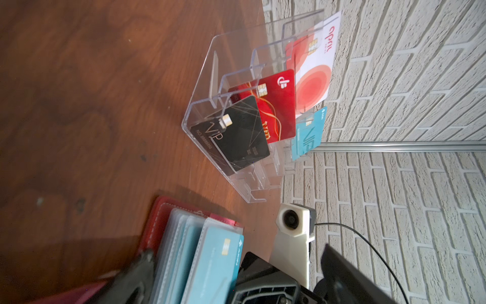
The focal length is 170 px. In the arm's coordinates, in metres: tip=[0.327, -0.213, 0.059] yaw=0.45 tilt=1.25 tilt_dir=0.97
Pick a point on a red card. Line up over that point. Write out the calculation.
Red card: pixel (274, 93)
Spot straight below the gripper: (199, 250)
Error right in the image ≈ 0.058 m
Error up in the image ≈ 0.104 m
Image right, in the arm's axes = (cos(yaw), sin(yaw)) = (cos(0.45), sin(0.45)) = (0.900, 0.435)
Image up, in the arm's axes = (-sin(yaw), cos(yaw)) = (-0.435, 0.900)
Move = error right × image right + error up × image up = 0.058 × (0.900, 0.435) + 0.104 × (-0.435, 0.900) = (0.007, 0.119) m
Goal = tip + move = (0.327, -0.213) + (0.007, 0.119) = (0.334, -0.094) m
Length of the move = √(0.007² + 0.119²) = 0.119 m
Lined up to begin with (within 0.02 m)? 0.119 ≥ 0.02, so no
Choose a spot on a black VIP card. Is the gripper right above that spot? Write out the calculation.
Black VIP card: pixel (240, 140)
Spot straight below the gripper: (199, 250)
Error right in the image ≈ 0.059 m
Error up in the image ≈ 0.068 m
Image right, in the arm's axes = (cos(yaw), sin(yaw)) = (cos(0.45), sin(0.45)) = (0.900, 0.435)
Image up, in the arm's axes = (-sin(yaw), cos(yaw)) = (-0.435, 0.900)
Move = error right × image right + error up × image up = 0.059 × (0.900, 0.435) + 0.068 × (-0.435, 0.900) = (0.024, 0.087) m
Goal = tip + move = (0.327, -0.213) + (0.024, 0.087) = (0.351, -0.126) m
Length of the move = √(0.024² + 0.087²) = 0.090 m
Lined up (within 0.02 m)? 0.090 ≥ 0.02, so no
